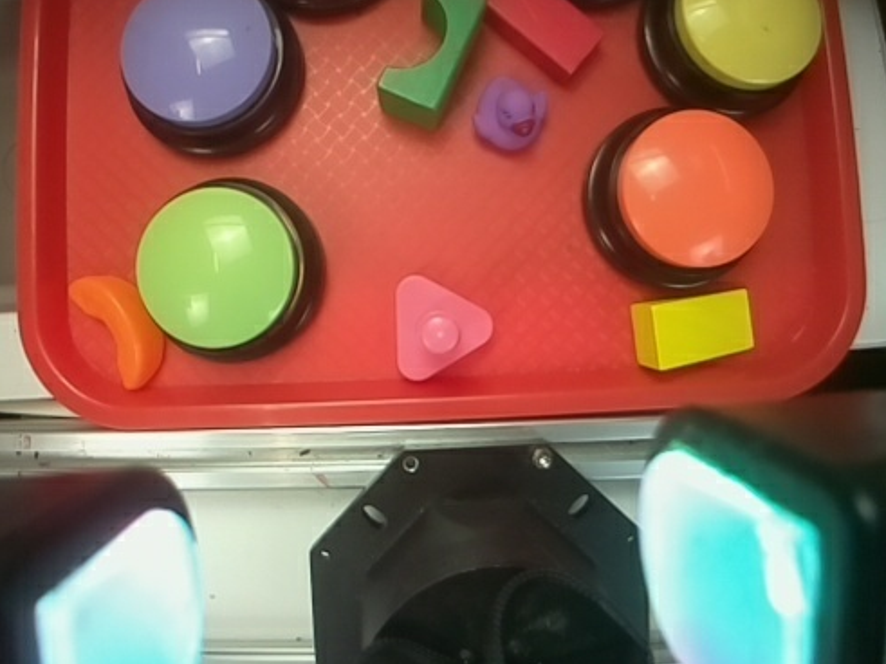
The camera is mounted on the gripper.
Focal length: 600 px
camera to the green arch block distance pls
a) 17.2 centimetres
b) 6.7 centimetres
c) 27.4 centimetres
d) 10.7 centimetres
c
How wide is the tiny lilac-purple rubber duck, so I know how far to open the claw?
3.2 centimetres
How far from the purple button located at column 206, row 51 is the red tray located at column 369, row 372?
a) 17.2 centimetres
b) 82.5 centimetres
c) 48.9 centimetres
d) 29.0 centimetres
a
